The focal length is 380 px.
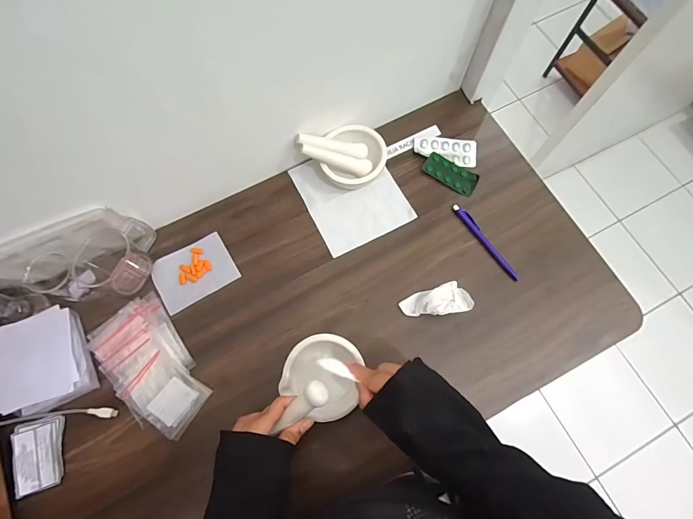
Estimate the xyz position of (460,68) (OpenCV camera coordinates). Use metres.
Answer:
(0.178, -0.298, 0.584)

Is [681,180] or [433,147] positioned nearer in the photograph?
[433,147]

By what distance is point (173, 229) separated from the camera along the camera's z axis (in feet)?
1.841

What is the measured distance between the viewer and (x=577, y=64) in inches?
55.68

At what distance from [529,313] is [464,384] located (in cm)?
13.6

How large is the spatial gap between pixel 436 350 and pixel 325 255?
0.669 feet

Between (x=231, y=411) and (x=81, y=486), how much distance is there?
0.610 feet

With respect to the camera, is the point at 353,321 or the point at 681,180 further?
the point at 681,180

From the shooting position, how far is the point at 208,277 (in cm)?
54.2

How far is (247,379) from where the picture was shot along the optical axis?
1.655ft

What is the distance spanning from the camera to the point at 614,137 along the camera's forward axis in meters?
1.452

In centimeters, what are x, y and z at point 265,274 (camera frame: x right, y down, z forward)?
(-11.6, 2.2, 54.2)

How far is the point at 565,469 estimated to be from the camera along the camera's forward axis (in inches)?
44.54

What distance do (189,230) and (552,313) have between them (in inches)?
21.05

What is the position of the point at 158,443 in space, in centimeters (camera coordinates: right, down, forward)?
(-23.6, 23.1, 47.1)

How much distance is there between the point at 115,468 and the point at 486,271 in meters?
0.541

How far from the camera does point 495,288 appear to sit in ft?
1.724

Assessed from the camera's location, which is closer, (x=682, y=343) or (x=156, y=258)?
(x=156, y=258)

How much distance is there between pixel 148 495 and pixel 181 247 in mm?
321

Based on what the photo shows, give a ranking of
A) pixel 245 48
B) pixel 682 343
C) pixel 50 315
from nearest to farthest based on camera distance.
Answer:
1. pixel 50 315
2. pixel 245 48
3. pixel 682 343

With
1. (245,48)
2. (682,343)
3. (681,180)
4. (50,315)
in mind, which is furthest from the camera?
(681,180)

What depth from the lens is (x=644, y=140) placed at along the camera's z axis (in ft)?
4.749

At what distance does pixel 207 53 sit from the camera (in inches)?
23.37
